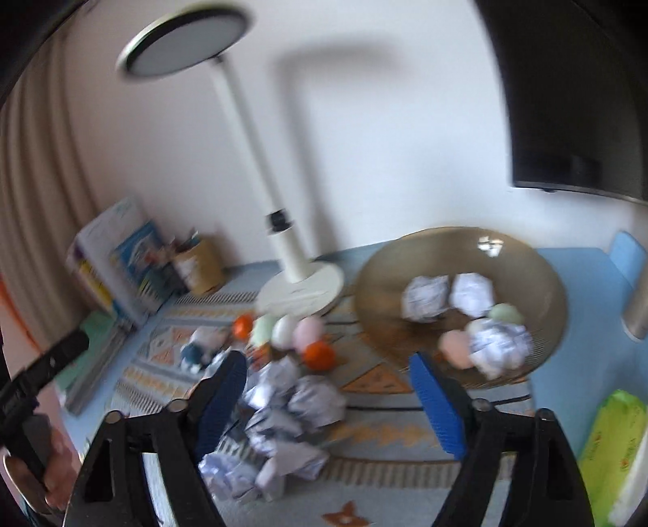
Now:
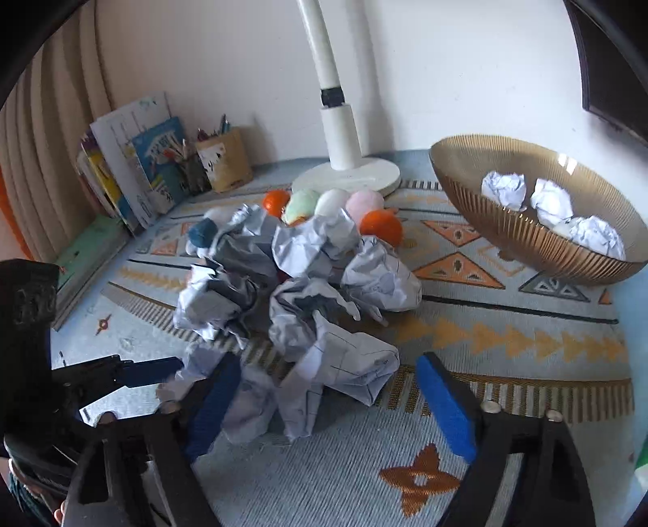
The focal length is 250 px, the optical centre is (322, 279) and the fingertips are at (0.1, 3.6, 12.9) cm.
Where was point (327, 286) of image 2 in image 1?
[280, 415]
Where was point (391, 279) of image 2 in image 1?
[321, 406]
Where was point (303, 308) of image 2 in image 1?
[267, 431]
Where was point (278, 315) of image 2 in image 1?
[253, 436]
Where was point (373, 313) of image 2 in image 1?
[310, 430]
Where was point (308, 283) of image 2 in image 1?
[268, 415]
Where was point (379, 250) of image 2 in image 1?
[309, 388]
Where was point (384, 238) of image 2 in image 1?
[318, 370]
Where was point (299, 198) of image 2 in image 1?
[260, 323]
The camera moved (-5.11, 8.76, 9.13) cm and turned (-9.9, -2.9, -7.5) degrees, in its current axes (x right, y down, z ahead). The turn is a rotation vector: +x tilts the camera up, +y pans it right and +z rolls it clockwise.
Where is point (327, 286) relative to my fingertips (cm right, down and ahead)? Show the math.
Match in image 1: (280, 415)
Lens distortion: too large to triangulate
Depth by eye: about 15.6 cm
Right of the camera = (x - centre x) * depth / focal length = (327 - 322) * 15.6 / 250 = 0.3 cm
Down from the camera = (y - centre y) * depth / focal length = (286 - 279) * 15.6 / 250 = 0.4 cm
Offset = (right, down, depth) - fingertips = (0.3, 0.4, 15.6) - (0.1, 3.6, 12.9) = (0.2, -3.2, 2.7) cm
Would closing now pinch that exact spot? no
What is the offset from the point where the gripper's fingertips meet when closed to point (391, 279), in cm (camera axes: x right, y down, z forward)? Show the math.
Match in image 1: (321, 406)
Lens distortion: too large to triangulate
Depth by eye: about 15.4 cm
Right of the camera = (x - centre x) * depth / focal length = (391 - 322) * 15.4 / 250 = 4.3 cm
Down from the camera = (y - centre y) * depth / focal length = (279 - 279) * 15.4 / 250 = 0.0 cm
Offset = (right, down, depth) - fingertips = (4.3, 0.0, 15.4) - (0.1, 3.6, 12.9) = (4.2, -3.6, 2.5) cm
Would closing now pinch that exact spot? no
